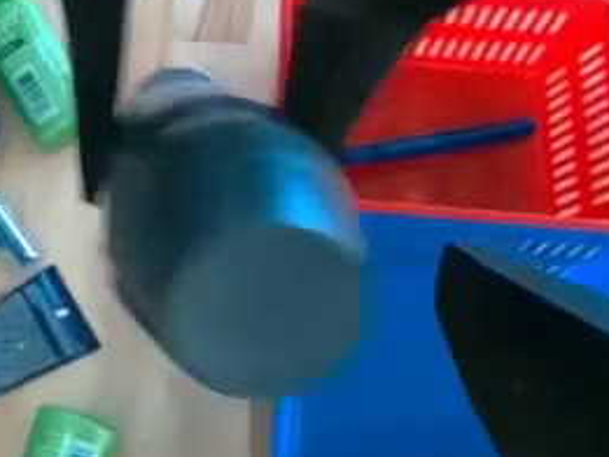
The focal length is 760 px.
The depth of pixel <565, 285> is 99 mm.
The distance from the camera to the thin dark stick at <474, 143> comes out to 398 mm.
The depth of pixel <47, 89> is 355 mm.
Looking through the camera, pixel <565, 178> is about 393 mm away.
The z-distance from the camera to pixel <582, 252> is 358 mm.
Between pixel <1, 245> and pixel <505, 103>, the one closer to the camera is pixel <1, 245>.
